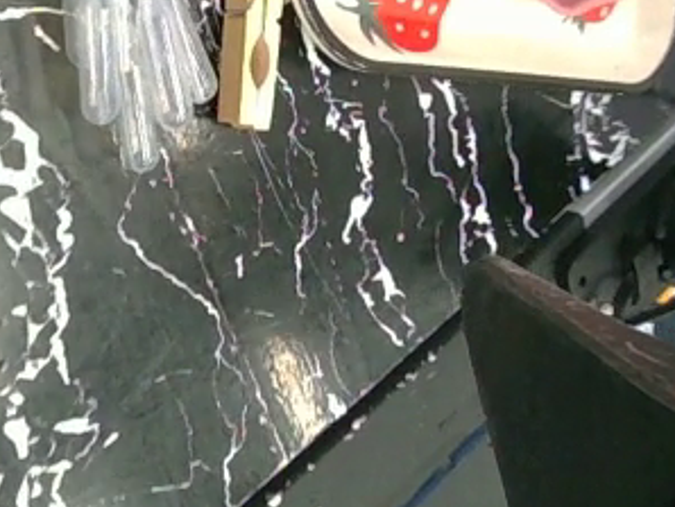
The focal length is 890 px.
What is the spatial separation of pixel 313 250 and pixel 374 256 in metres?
0.035

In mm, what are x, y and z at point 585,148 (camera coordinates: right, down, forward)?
(128, -56, 476)

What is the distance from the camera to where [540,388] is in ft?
0.410

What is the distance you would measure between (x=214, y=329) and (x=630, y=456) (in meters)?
0.245

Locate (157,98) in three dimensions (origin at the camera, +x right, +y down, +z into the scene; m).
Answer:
(-0.056, -0.048, 0.266)

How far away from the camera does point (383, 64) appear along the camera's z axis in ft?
1.105

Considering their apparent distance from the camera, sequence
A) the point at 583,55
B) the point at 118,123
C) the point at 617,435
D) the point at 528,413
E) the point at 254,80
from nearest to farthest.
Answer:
1. the point at 617,435
2. the point at 528,413
3. the point at 118,123
4. the point at 254,80
5. the point at 583,55

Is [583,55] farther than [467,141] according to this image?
Yes

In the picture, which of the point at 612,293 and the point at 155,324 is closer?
the point at 155,324

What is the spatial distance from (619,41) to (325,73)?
0.193 metres

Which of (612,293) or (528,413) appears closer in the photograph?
(528,413)

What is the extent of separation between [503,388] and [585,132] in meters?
0.361

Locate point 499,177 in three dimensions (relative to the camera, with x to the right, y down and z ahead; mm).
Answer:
(76, -37, 432)

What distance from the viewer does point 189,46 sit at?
27.0 cm

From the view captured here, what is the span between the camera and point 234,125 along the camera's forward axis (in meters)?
0.303

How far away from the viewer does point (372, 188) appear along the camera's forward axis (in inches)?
14.73

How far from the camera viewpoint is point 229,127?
31.7 centimetres

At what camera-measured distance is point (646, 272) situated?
505 millimetres

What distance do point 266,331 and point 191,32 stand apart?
0.129m

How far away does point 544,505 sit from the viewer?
0.124m

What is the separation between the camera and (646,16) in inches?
18.45

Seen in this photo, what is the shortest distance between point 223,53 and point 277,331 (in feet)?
0.375

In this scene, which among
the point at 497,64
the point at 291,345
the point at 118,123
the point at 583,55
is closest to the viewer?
the point at 118,123
